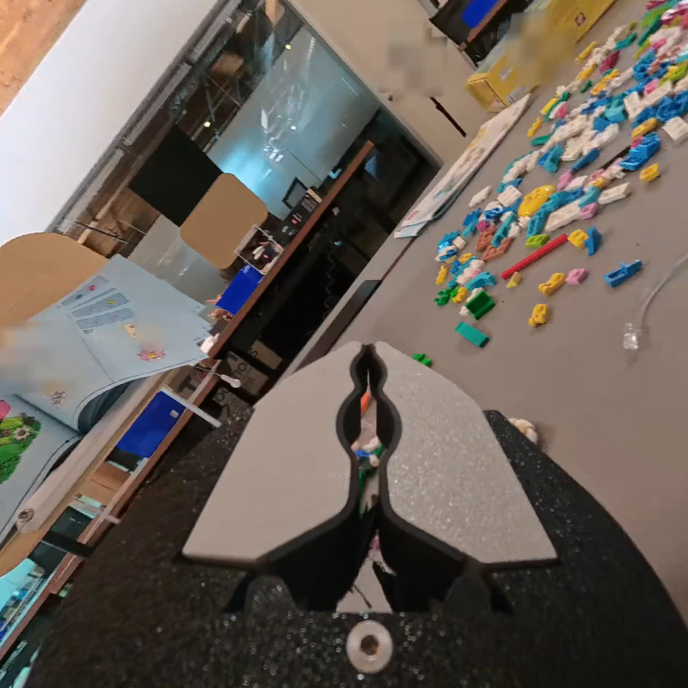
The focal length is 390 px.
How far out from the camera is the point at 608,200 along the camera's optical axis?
23.0 centimetres

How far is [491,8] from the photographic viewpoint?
2.268 m

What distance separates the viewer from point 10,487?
0.366 m

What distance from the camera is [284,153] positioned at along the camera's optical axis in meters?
3.915

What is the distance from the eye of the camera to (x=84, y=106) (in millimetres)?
3455

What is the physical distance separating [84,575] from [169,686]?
0.026m

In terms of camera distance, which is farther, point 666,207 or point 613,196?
point 613,196

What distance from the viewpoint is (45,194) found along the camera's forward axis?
3469 mm

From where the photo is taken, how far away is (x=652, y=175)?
209 mm

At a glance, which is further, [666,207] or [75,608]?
[666,207]

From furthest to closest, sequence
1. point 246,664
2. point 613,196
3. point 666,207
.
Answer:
1. point 613,196
2. point 666,207
3. point 246,664

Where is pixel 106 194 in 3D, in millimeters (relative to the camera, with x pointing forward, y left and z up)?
(3729, 2067, 1279)

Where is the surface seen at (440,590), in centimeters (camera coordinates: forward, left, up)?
(6.5, -1.8, -4.5)

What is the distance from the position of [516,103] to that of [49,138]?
13.330 feet

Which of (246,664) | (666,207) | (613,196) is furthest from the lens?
(613,196)

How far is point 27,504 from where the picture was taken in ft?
1.181

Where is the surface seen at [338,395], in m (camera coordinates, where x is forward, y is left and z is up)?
(0.100, 0.001, -0.014)

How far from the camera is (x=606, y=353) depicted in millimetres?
162

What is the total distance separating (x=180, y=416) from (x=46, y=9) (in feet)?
11.162

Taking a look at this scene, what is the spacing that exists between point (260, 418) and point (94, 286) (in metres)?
0.481

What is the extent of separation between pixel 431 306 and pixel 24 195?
13.775 ft

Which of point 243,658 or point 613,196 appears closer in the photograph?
point 243,658

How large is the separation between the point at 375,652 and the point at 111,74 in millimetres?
4445
